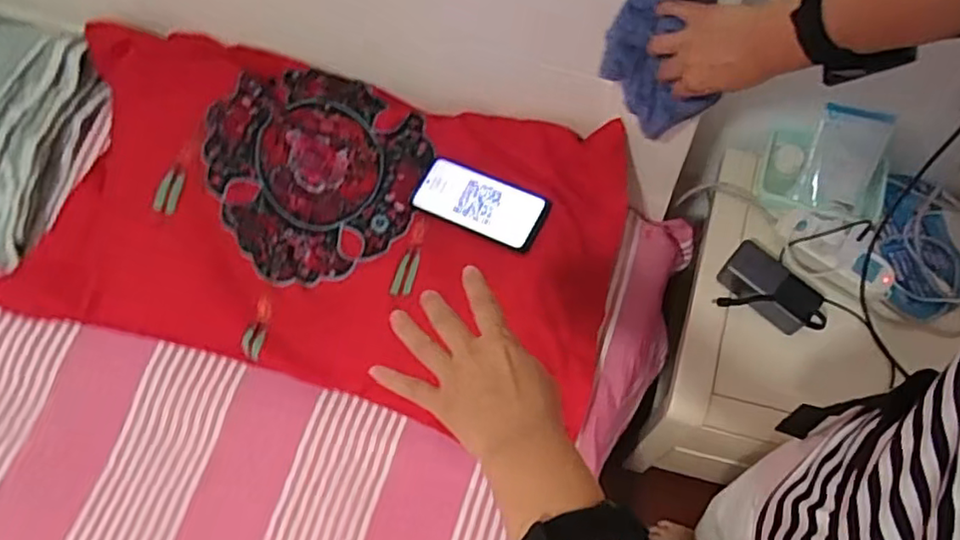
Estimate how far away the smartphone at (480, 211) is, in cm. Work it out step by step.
Edges: (422, 180), (539, 229)
True size parallel to the image plane ≈ 15.6 cm
Size in pixels = √((539 - 422)² + (229 - 180)²) = 127 px
Focal length ≈ 630 px
Distance from the camera = focal length × true size / size in pixels = 630 × 15.6 / 127 = 77.4 cm
